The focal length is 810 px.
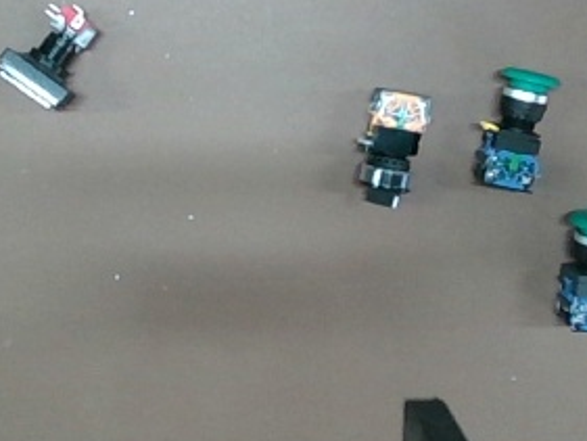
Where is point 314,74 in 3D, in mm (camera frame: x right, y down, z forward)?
(14, -99, 544)

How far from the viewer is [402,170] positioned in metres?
0.537

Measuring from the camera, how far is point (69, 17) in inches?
19.98

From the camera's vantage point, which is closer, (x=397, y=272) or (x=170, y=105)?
(x=170, y=105)

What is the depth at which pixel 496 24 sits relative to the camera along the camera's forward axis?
1.786 feet

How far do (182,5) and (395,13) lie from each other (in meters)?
0.143

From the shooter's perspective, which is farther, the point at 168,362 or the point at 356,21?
the point at 168,362

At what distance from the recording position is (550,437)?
618 millimetres

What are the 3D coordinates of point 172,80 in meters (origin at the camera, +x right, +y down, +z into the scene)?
(-0.083, -0.095, 0.539)

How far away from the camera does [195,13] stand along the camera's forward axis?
0.529 metres

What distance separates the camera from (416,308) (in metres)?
0.588

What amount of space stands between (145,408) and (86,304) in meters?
0.088

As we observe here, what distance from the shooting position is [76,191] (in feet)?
1.812

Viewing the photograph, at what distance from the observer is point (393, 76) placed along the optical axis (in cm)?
54.8

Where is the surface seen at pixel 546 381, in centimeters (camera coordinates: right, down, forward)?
(17.8, 11.3, 60.7)

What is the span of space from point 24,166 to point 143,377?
0.173 metres

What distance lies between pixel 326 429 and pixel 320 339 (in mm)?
68

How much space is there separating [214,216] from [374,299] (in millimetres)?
128

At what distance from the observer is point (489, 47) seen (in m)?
0.548

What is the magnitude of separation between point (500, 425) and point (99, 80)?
0.376 meters
